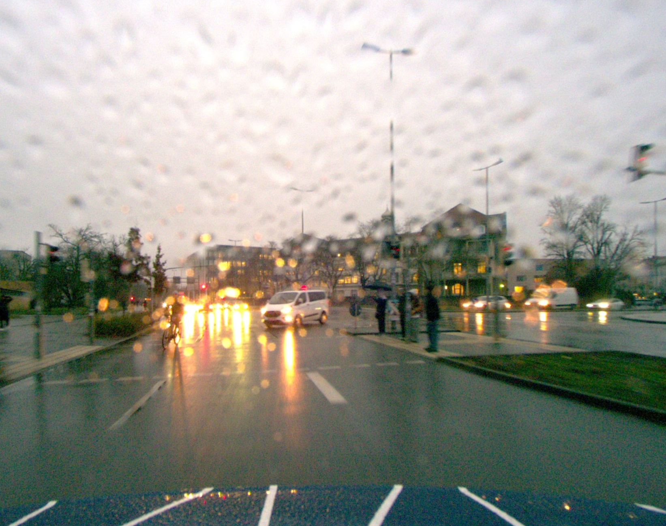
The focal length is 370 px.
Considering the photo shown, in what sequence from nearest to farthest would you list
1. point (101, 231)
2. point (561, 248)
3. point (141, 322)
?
point (141, 322)
point (101, 231)
point (561, 248)

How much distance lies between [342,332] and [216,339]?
5395mm

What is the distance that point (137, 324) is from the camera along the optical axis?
52.7 feet

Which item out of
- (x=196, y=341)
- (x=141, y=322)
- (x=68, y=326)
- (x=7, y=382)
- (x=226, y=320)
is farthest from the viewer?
(x=226, y=320)

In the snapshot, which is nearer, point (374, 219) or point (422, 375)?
point (422, 375)

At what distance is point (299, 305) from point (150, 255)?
883 cm

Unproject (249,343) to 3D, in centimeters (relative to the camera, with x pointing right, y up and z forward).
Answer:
(-323, -303, 1324)

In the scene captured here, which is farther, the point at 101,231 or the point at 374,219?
the point at 374,219

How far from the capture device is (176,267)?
39.1 meters

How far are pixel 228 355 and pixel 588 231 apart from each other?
82.8m

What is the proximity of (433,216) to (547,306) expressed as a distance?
1551 inches

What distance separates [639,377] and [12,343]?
17.9 m

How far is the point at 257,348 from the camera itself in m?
12.0

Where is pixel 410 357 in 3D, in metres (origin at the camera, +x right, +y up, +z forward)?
(1.94, -2.53, 10.01)

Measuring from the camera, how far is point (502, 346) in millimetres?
12150

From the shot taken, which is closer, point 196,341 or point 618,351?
point 618,351

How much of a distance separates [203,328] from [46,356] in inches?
404

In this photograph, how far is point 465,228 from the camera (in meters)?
74.9

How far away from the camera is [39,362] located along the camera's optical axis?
28.3 feet

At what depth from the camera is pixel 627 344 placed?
42.2ft

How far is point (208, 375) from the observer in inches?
304

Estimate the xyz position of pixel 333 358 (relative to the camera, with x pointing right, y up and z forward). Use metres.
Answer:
(-0.09, -2.62, 9.99)

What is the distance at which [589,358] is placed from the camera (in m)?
9.70
